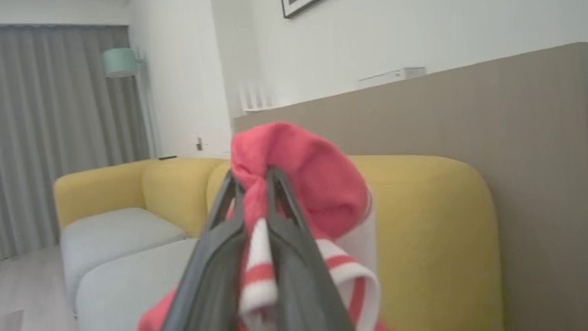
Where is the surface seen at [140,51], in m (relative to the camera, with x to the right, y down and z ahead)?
(-1.507, -1.125, 3.140)

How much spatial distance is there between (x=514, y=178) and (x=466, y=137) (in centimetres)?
14.7

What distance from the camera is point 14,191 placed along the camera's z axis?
8.940ft

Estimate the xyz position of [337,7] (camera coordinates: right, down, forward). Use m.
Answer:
(0.197, -0.714, 1.531)

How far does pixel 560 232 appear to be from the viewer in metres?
0.820

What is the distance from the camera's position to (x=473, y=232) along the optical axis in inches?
32.55

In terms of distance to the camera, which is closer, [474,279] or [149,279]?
[474,279]

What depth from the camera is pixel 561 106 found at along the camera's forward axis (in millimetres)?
775

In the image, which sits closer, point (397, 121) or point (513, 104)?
point (513, 104)

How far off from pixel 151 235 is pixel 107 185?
109.1cm

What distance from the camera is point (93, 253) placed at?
147.7cm

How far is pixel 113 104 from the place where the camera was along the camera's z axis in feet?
10.664

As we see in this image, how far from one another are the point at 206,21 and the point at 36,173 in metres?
2.244

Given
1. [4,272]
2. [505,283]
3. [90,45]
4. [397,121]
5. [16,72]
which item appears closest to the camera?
[505,283]

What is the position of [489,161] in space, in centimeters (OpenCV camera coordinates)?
(48.6, -1.2, 90.6)

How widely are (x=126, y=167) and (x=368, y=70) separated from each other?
2.025 meters

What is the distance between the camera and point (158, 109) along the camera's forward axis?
9.694 ft

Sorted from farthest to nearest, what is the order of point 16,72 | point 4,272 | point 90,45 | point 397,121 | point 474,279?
point 90,45
point 16,72
point 4,272
point 397,121
point 474,279

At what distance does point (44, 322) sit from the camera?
157.2 cm

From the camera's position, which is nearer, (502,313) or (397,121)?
(502,313)

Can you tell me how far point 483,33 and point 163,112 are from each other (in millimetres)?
2441

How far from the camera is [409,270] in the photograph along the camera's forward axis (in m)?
0.770

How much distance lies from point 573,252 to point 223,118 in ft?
5.336
